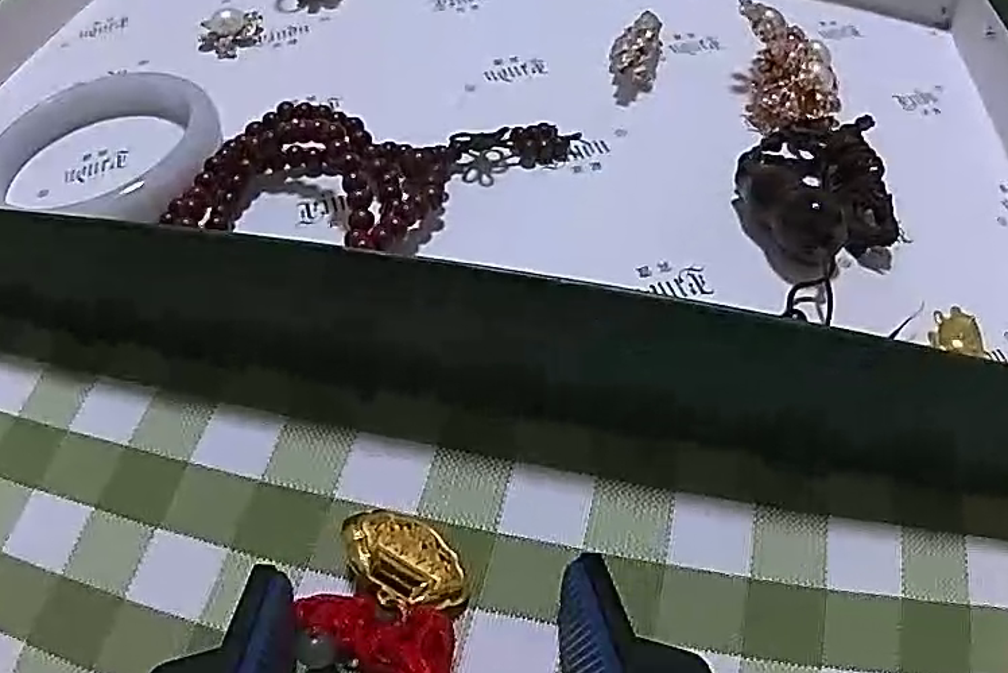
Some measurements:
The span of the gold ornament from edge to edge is 1.8 cm.
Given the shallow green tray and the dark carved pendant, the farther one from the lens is the dark carved pendant.
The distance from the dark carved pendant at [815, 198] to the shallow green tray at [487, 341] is 8.7 cm.
